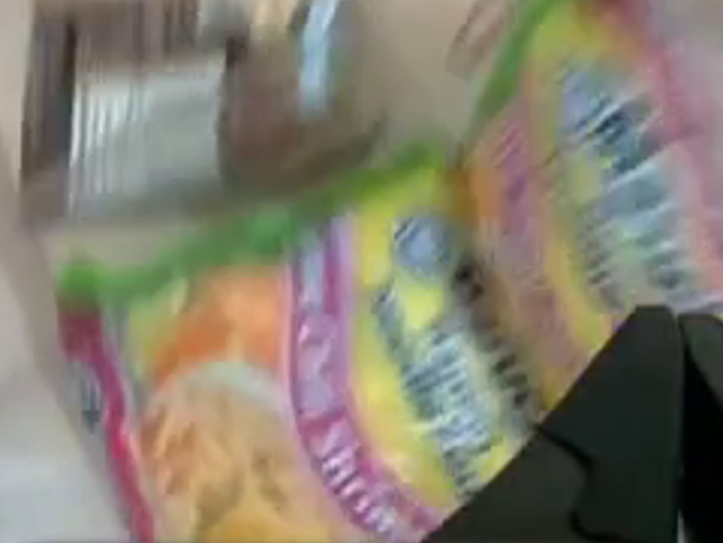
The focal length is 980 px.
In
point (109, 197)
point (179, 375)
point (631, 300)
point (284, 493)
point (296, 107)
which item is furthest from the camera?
point (109, 197)

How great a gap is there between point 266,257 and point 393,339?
0.05m

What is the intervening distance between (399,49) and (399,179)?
0.227ft

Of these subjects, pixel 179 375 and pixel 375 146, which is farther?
pixel 375 146

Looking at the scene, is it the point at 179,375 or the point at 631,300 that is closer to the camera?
the point at 631,300

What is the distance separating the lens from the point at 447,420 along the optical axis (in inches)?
9.91

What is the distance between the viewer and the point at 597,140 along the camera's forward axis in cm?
21.2

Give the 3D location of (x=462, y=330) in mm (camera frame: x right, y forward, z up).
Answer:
(27, 258, -15)

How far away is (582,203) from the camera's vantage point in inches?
8.40

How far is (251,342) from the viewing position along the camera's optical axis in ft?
0.91

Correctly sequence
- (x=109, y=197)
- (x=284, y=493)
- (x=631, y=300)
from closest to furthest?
(x=631, y=300) < (x=284, y=493) < (x=109, y=197)

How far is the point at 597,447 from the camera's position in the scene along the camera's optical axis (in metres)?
0.07

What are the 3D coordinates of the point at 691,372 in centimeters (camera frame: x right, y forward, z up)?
(2.9, 8.5, -0.9)

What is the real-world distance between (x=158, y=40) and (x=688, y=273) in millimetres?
226

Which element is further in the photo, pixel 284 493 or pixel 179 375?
pixel 179 375

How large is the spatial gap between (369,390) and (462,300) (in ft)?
0.11

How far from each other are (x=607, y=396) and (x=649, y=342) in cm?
1.5

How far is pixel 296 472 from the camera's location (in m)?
0.26

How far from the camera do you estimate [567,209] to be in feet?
0.71

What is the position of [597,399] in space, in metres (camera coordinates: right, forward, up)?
(0.019, 0.079, -0.011)

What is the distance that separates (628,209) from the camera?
20.8cm

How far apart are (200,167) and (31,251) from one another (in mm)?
63

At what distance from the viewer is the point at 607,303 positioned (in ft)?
0.69
